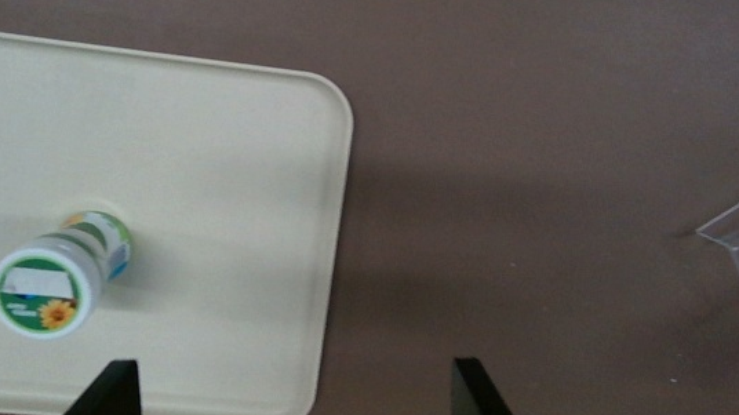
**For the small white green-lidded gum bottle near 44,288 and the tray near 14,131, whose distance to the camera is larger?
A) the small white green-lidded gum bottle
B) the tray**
B

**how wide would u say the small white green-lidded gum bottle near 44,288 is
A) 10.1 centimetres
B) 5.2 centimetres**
B

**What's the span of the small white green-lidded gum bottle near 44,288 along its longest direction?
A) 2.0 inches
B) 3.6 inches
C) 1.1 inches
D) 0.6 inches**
B

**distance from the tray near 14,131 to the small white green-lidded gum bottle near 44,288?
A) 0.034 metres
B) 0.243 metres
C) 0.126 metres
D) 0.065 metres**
C

